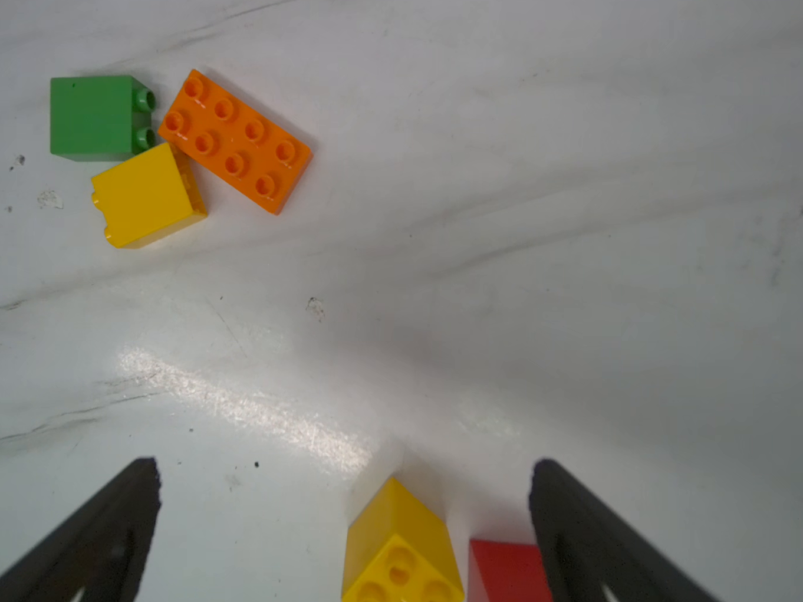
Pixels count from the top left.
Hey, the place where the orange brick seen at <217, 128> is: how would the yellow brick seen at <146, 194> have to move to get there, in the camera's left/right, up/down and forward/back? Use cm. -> right by 2.9 cm, up by 2.9 cm, forward by 0.4 cm
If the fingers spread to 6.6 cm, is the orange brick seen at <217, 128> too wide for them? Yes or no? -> no
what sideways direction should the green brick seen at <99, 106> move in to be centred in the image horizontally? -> right
